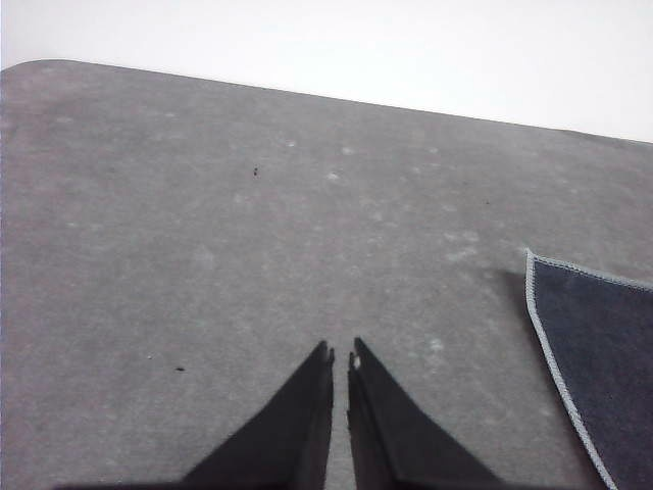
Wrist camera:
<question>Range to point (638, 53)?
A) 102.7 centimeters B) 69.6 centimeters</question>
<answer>B</answer>
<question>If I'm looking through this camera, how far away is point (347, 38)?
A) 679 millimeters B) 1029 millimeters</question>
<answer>A</answer>
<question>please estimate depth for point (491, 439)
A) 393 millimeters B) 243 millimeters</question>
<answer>B</answer>
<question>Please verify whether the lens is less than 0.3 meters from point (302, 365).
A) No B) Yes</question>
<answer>B</answer>
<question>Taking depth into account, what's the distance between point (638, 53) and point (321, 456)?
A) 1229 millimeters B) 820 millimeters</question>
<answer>B</answer>
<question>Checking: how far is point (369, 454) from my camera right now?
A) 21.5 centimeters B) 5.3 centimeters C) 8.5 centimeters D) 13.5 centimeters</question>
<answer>C</answer>
